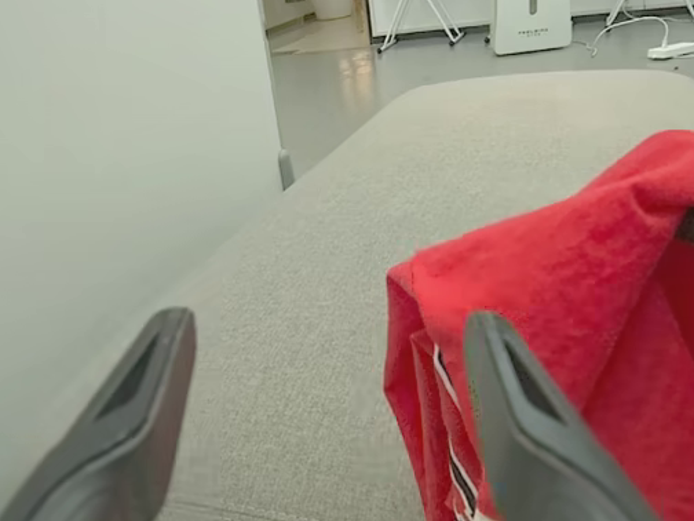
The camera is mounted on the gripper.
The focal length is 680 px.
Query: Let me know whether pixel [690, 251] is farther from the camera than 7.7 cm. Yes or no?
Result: Yes
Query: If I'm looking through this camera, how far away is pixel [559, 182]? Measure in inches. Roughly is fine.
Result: 25
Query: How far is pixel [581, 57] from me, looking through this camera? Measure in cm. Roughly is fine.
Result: 294
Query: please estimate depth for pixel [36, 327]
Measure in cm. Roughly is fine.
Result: 74
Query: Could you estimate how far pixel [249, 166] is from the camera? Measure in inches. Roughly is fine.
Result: 49
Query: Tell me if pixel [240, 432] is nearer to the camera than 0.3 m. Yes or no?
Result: No
